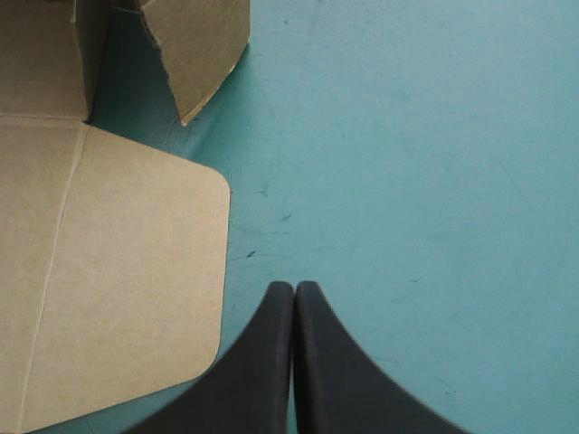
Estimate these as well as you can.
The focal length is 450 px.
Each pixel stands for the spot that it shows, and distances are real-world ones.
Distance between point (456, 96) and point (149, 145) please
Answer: 22.1 cm
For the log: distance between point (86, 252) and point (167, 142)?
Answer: 8.5 cm
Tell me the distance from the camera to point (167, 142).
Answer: 29.5 cm
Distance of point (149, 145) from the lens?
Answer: 29.3 cm
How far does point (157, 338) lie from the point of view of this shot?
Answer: 25.0 cm
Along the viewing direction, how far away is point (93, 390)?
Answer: 23.8 cm
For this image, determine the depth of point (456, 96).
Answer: 33.1 cm
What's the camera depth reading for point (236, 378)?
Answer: 7.4 cm
